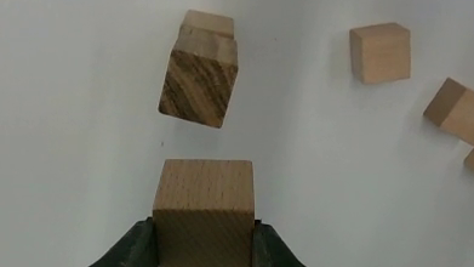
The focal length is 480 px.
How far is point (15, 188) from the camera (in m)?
0.365
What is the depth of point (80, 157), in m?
0.353
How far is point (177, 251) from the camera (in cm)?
14.5
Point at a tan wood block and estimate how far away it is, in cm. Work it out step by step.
Location: (203, 69)
Opposite edges: (170, 60), (236, 76)
Size in the image = sqrt((236 - 170)**2 + (76 - 60)**2) = 68 px
Actual size ~ 2.9 cm
Distance = focal length * actual size / size in the image = 480 * 2.9 / 68 = 20.5 cm
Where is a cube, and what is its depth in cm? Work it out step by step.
Location: (205, 198)
Opposite edges: (154, 222), (253, 222)
Size in the image = 253 - 154 = 99 px
Actual size ~ 2.9 cm
Distance = focal length * actual size / size in the image = 480 * 2.9 / 99 = 14.1 cm
